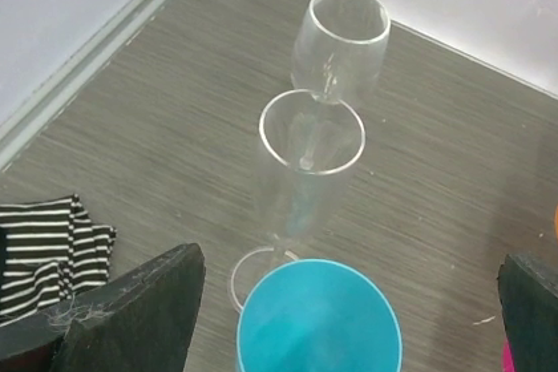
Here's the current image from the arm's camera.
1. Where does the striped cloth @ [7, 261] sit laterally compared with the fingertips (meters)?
0.257m left, more or less.
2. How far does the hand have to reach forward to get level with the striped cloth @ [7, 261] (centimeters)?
The striped cloth @ [7, 261]: 12.4cm.
